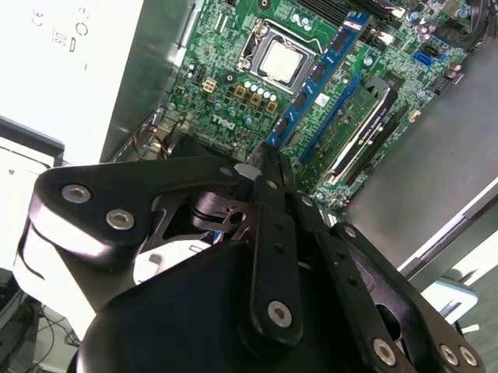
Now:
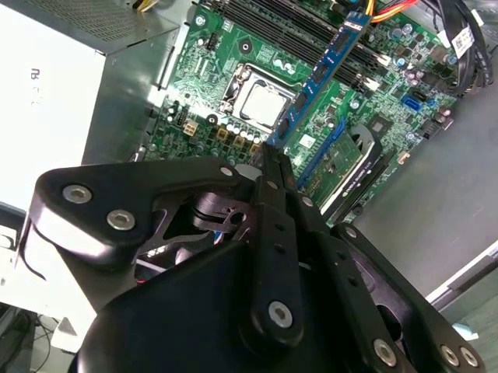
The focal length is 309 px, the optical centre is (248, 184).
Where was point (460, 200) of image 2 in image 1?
[471, 145]
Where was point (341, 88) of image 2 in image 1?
[356, 44]
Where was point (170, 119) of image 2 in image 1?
[189, 75]
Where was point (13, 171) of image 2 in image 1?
[54, 97]
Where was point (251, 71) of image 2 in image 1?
[269, 27]
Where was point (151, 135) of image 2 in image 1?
[170, 94]
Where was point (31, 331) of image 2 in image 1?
[34, 323]
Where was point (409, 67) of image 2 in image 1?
[422, 22]
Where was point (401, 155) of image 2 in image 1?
[411, 113]
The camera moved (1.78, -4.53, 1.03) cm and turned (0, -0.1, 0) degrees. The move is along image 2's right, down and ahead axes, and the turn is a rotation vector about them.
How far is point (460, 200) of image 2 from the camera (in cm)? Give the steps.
Match in image 1: (471, 145)
Lens distortion: small
Corrected for the turn = (471, 145) rotated by (0, 0.1, 0) degrees = (472, 145)
Disparity in y = 145 - 200 = -55 px
Pixels from centre = 145 - 184 = -39 px
Depth = (focal length * move down - pixels from centre * move ahead) / disparity = (309 * (-4.53) - (-39) * 1.03) / (-55) = (-1399.77 - (-40.17)) / (-55) = -1359.6 / (-55) = 24.7 cm
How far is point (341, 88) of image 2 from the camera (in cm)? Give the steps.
Match in image 1: (356, 44)
Lens distortion: small
Corrected for the turn = (356, 44) rotated by (0, 0.1, 0) degrees = (357, 44)
Disparity in y = 44 - 88 = -44 px
Pixels from centre = 44 - 184 = -140 px
Depth = (focal length * move down - pixels from centre * move ahead) / disparity = (309 * (-4.53) - (-140) * 1.03) / (-44) = (-1399.77 - (-144.2)) / (-44) = -1255.57 / (-44) = 28.5 cm
